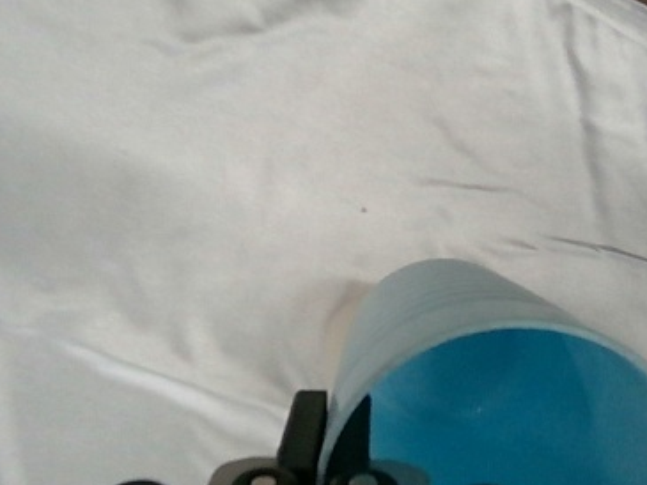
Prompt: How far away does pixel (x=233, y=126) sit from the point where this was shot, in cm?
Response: Roughly 43.8 centimetres.

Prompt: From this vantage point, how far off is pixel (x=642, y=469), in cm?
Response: Roughly 16.1 centimetres.

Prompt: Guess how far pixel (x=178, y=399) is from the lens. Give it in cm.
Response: Roughly 46.3 centimetres.

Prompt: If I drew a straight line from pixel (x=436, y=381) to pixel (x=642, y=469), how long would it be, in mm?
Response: Roughly 73 millimetres.

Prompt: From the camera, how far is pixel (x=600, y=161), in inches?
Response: Roughly 18.6 inches.

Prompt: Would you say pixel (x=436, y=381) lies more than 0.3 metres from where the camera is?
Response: No.

